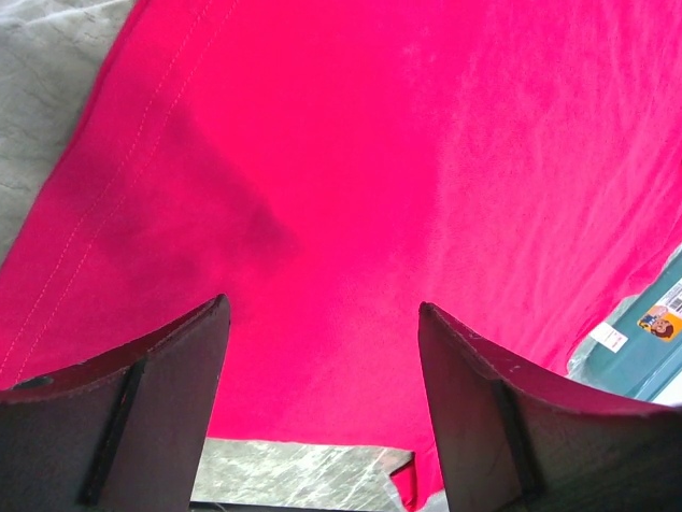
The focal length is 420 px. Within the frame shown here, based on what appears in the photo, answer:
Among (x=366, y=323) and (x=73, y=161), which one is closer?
(x=73, y=161)

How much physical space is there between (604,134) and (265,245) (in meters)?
0.281

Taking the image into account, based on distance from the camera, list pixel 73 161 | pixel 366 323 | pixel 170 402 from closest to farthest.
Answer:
pixel 170 402 < pixel 73 161 < pixel 366 323

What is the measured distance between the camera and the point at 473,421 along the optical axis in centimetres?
8.8

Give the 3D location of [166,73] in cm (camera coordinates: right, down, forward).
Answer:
(-5.8, -6.1, 13.9)

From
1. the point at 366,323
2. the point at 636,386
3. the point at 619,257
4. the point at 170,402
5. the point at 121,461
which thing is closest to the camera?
the point at 121,461

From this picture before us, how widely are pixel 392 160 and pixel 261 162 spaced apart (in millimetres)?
72

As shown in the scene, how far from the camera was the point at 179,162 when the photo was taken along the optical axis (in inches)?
6.19

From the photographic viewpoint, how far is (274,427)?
11.08 inches

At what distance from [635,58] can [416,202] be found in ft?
0.648

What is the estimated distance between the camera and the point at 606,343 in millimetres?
643

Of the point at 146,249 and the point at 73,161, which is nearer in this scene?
the point at 73,161

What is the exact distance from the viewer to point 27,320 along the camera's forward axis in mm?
155

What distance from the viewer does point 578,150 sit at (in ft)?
1.022

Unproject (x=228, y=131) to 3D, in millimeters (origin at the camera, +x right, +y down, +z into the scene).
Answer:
(-43, -48, 162)

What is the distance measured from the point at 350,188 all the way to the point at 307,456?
0.227 metres

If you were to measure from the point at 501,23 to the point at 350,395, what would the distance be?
25.5cm

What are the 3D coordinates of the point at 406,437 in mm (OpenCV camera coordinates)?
(63, 176, 406)

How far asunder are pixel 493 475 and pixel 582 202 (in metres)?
0.347

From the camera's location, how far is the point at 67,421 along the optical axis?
0.062 meters

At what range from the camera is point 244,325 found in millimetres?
220

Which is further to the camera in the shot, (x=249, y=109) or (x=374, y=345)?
(x=374, y=345)

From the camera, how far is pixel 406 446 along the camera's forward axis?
0.418m
